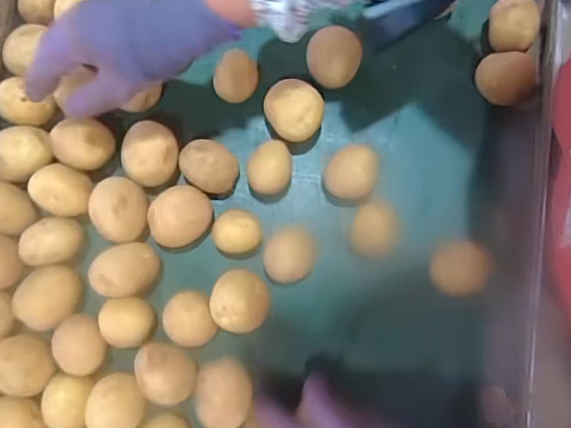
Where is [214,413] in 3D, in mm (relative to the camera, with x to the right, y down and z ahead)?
(-58, 165, 435)

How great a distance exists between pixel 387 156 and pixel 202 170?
187 millimetres

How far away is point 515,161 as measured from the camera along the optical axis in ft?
1.665

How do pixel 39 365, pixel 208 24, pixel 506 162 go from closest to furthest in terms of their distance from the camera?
pixel 208 24 → pixel 39 365 → pixel 506 162

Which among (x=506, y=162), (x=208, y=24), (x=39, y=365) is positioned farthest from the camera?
(x=506, y=162)

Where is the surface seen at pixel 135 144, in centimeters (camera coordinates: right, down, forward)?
(-13.5, -6.3, 47.1)

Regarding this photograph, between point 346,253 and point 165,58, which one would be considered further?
point 346,253

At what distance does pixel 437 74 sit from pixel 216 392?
0.359m

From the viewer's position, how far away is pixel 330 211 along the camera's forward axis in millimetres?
526

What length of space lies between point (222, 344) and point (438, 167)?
0.276 meters

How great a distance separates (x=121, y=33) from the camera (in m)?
0.367

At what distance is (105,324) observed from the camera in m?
0.457

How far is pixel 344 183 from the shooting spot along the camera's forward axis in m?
0.470

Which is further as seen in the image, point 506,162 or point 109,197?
point 506,162

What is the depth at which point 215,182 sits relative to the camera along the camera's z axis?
1.559 ft

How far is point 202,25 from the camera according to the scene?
0.366 meters

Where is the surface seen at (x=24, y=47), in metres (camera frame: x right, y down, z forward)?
(-0.238, -0.152, 0.480)

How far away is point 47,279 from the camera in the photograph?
46.5 centimetres

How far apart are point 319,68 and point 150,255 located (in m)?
0.231

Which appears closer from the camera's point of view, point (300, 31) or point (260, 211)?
point (300, 31)

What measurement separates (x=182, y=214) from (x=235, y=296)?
87 mm

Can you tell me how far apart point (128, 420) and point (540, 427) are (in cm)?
34.4

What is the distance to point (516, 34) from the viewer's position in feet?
1.595
